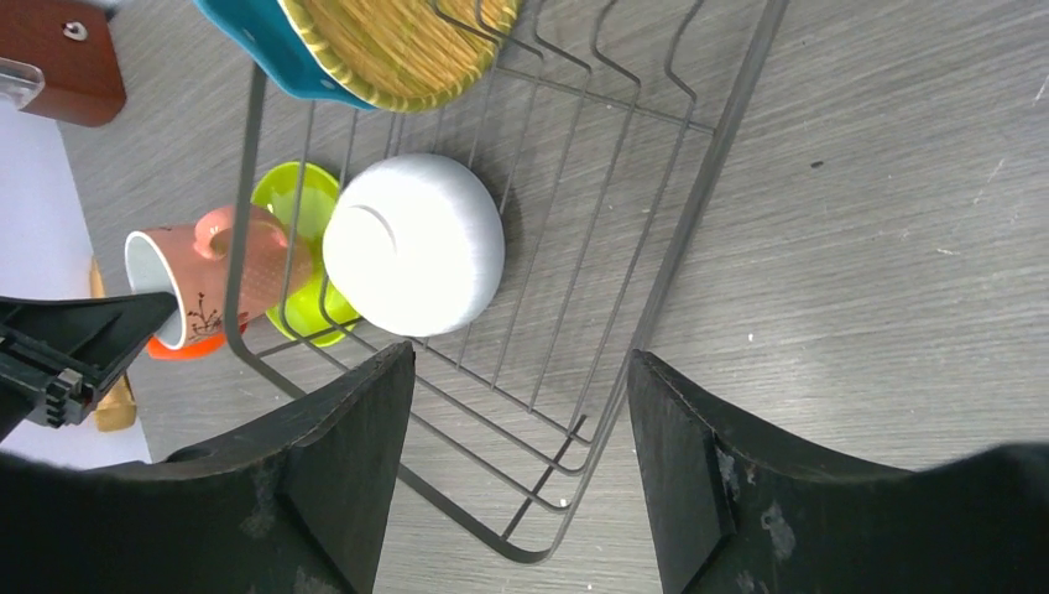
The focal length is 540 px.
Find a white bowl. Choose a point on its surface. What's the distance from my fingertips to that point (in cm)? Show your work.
Where the fingertips would meet: at (516, 359), depth ≈ 14.9 cm
White bowl: at (413, 235), depth ≈ 29.5 cm
Forward = object depth − fingertip depth = 29.5 − 14.9 = 14.6 cm
Right of the fingertips ≈ -6.0 cm
Down from the fingertips ≈ -5.2 cm
Total distance = √(forward² + right² + down²) = √(14.6² + (-6.0)² + (-5.2)²) = 16.6 cm
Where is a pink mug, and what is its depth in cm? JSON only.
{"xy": [176, 262], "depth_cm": 35.1}
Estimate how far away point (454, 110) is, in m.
0.36
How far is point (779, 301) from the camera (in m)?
0.28
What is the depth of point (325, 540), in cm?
8.8
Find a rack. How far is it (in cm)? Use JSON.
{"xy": [580, 155], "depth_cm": 32.2}
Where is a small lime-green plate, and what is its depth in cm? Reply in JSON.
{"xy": [275, 191], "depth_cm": 44.6}
